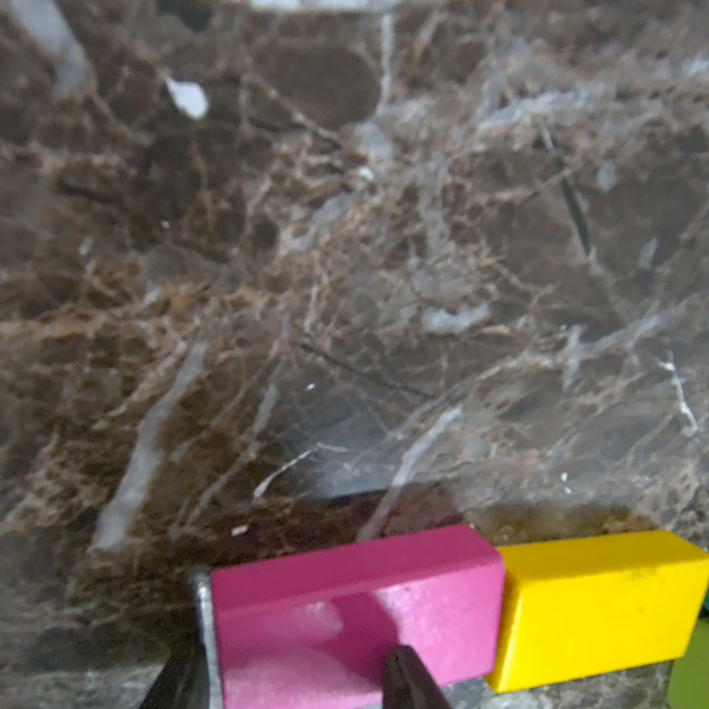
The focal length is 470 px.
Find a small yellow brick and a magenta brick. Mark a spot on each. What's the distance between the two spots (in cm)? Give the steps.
Small yellow brick: pixel (601, 606), depth ≈ 10.9 cm
Magenta brick: pixel (314, 614), depth ≈ 8.8 cm
Difference in the image plane ≈ 6.9 cm
Depth difference = 10.9 - 8.8 = 2.1 cm
Distance = sqrt(difference in the image plane^2 + depth difference^2) = sqrt(6.9^2 + 2.1^2) = 7.2 cm
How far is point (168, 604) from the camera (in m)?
0.097
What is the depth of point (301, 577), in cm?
9.0
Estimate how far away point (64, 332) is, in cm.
7.9
